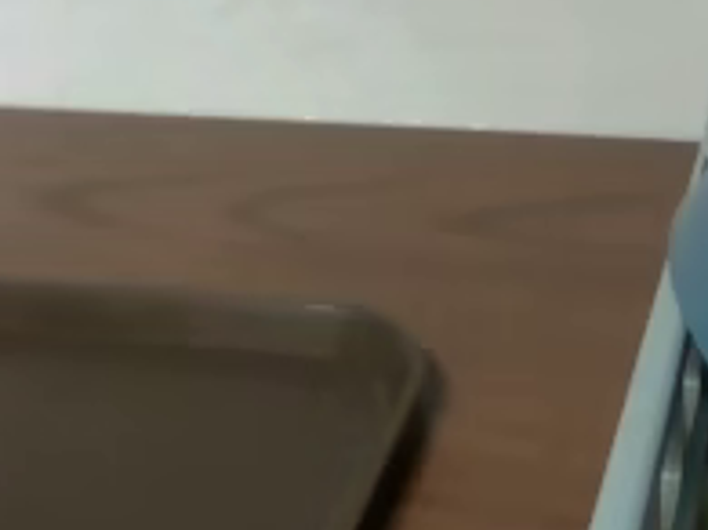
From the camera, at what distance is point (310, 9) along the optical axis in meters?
0.619

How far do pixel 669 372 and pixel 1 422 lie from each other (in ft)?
0.871

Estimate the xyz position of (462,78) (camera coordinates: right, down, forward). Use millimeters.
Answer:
(57, -95, 607)

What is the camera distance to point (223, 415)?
0.425m

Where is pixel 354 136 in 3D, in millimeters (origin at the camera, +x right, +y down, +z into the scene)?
(3, -66, 629)

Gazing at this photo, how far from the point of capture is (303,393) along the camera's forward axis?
1.409 feet

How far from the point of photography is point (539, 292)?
1.554 feet

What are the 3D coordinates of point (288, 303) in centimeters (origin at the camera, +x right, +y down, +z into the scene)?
(-2.2, 1.5, 46.4)

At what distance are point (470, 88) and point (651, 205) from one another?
4.94 inches

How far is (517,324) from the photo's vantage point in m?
0.454

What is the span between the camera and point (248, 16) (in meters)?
0.633

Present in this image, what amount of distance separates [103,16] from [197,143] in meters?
0.087

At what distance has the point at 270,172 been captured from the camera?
60.2 centimetres

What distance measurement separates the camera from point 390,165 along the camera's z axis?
0.593 metres

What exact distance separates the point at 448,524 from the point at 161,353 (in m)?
0.147

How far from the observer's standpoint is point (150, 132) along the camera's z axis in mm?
657

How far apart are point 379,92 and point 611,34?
0.127m

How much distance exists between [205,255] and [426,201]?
0.101m
